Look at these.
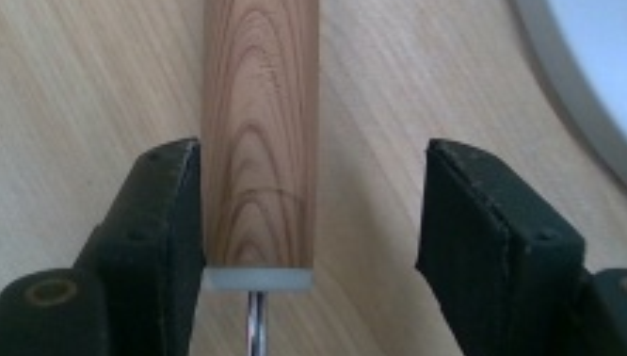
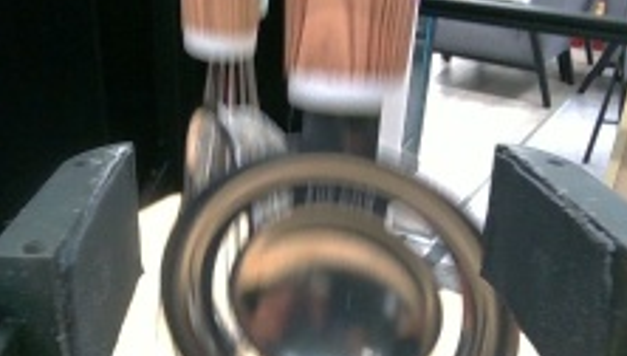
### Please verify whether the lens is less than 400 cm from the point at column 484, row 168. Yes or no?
Yes

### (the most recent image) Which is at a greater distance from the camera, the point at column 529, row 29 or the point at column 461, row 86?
The point at column 461, row 86

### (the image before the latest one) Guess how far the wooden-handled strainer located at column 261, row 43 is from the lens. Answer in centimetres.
12.1 cm

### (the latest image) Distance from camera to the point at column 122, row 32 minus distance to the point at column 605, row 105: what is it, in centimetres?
-145.6 cm

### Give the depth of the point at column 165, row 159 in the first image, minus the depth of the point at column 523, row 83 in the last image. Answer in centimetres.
-346.8 cm

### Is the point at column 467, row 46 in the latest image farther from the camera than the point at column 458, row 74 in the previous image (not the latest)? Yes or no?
Yes

